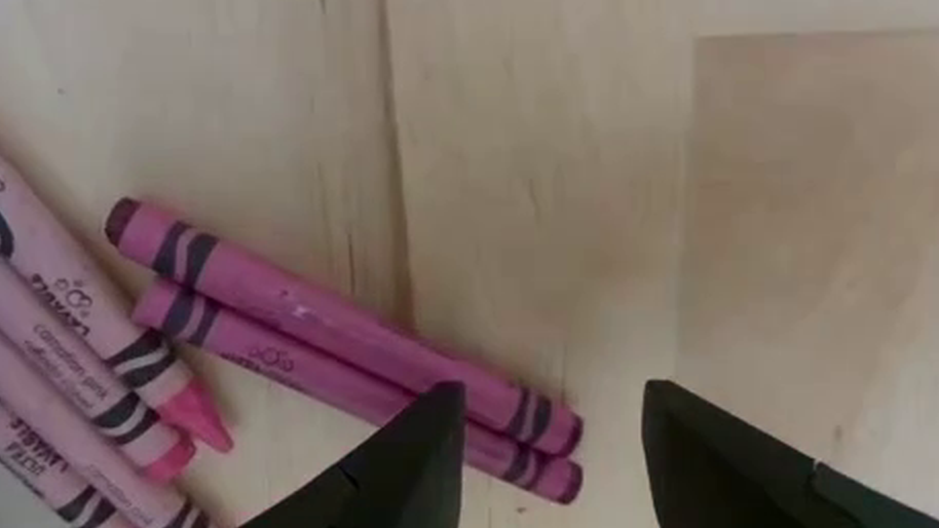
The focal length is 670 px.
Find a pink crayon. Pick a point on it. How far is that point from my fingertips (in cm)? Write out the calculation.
Where the fingertips would meet: pixel (562, 401), depth ≈ 10.9 cm
Pink crayon: pixel (188, 255), depth ≈ 9.7 cm
Ahead = object depth − fingertip depth = 9.7 − 10.9 = -1.2 cm
Right of the fingertips ≈ -5.6 cm
Down from the fingertips ≈ -2.3 cm
Distance = √(ahead² + right² + down²) = √((-1.2)² + (-5.6)² + (-2.3)²) = 6.2 cm
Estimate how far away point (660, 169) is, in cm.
10.8
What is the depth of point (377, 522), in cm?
6.1
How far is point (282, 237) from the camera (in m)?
0.105
